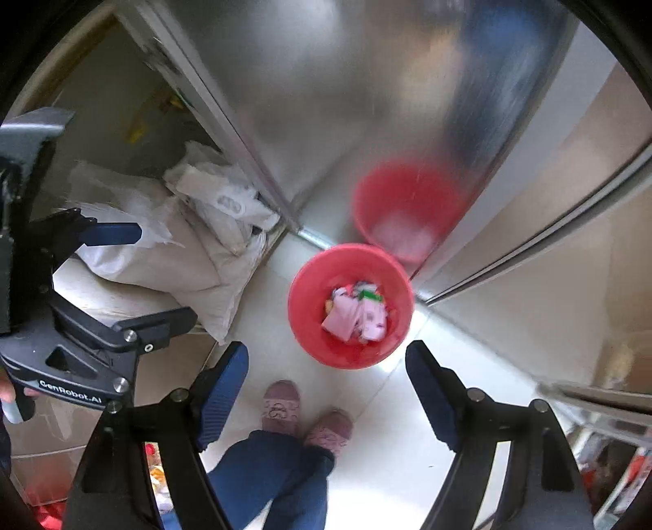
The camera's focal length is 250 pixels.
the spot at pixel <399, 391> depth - 61.2 centimetres
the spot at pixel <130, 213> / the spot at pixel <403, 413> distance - 79.8 centimetres
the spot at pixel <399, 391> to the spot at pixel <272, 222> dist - 55.4 centimetres
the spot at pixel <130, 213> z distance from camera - 31.7 centimetres
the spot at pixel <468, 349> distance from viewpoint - 60.7 centimetres
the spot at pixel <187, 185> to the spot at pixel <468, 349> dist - 79.9 centimetres
